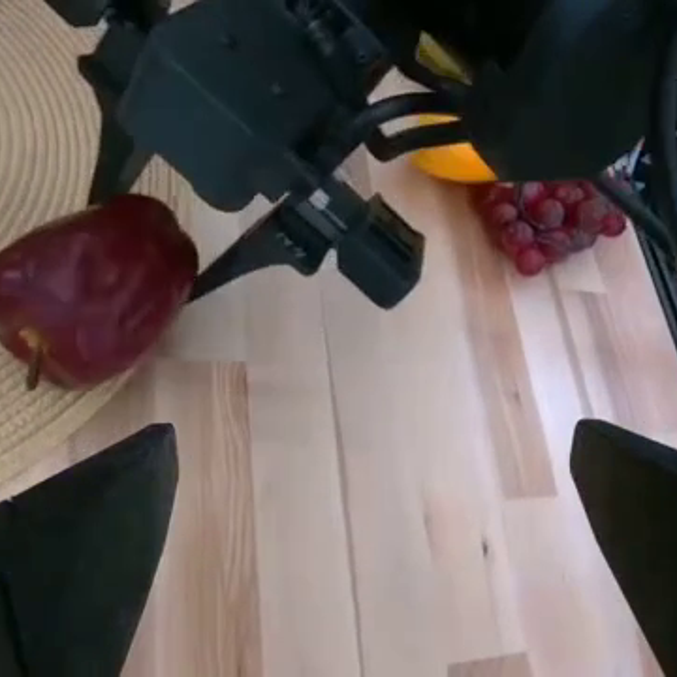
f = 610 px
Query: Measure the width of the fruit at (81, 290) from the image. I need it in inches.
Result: 3.2
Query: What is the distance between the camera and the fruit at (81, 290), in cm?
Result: 22.0
